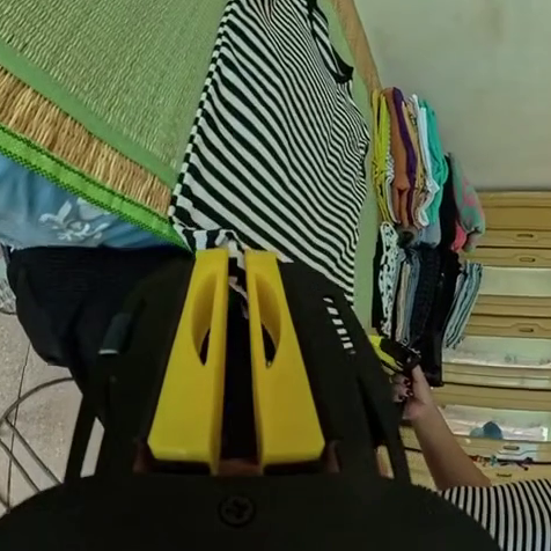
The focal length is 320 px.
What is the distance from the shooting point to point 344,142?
2.527 ft

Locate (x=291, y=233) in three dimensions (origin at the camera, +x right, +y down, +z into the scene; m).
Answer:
(0.026, -0.068, 0.521)

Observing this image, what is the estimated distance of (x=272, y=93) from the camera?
0.453 meters

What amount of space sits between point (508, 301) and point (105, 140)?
2.190 metres

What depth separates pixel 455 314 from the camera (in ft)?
4.606

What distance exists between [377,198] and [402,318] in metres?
0.605

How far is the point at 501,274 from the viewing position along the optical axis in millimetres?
1777

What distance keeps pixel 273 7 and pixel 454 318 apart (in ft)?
4.684

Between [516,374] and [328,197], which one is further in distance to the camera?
[516,374]

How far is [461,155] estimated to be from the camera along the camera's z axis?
1.685 m

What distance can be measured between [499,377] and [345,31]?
1.944 meters

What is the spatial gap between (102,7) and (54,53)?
0.077 meters

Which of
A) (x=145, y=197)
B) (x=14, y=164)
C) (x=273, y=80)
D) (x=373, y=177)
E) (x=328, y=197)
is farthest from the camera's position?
(x=373, y=177)

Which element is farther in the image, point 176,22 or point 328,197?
point 328,197

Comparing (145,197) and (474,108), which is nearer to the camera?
(145,197)

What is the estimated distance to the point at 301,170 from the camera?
0.555 metres

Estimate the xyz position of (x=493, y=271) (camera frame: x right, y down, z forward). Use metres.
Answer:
(1.380, -0.016, 1.808)

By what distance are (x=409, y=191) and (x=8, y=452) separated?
1.498 metres

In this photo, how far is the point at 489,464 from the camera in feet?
4.930

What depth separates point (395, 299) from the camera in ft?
4.896

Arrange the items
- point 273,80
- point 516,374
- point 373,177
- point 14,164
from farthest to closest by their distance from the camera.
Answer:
1. point 516,374
2. point 373,177
3. point 273,80
4. point 14,164

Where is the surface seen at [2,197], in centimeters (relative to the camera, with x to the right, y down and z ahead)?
(-21.0, -6.0, 19.0)

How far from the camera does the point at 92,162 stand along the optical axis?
215 mm
